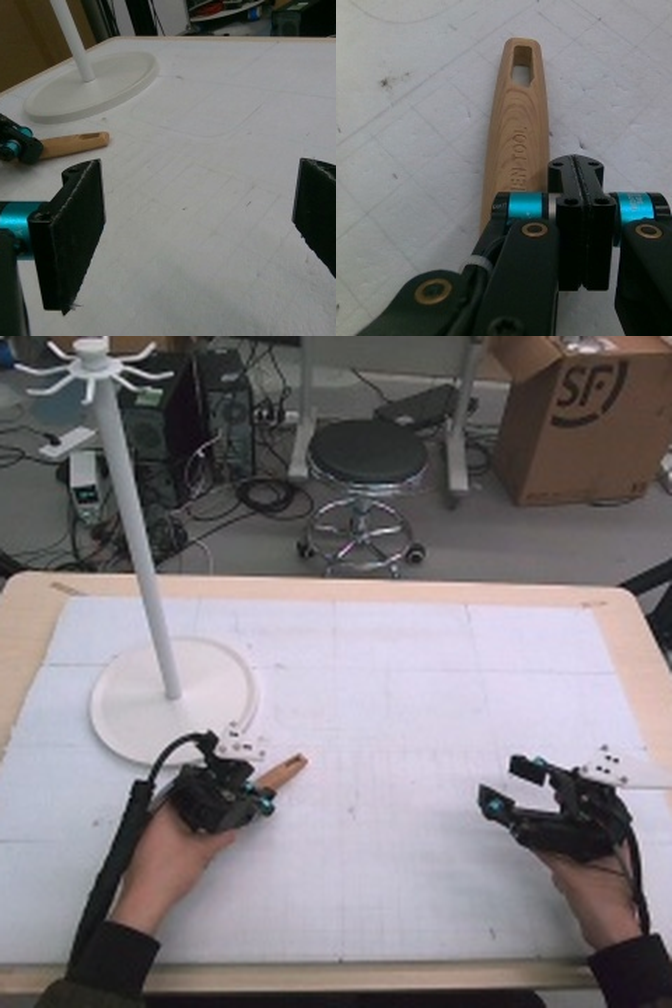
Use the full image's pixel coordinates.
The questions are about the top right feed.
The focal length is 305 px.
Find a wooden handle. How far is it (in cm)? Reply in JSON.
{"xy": [518, 133], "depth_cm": 11.1}
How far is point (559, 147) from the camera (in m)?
0.128
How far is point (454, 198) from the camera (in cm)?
11.7
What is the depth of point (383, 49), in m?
0.139
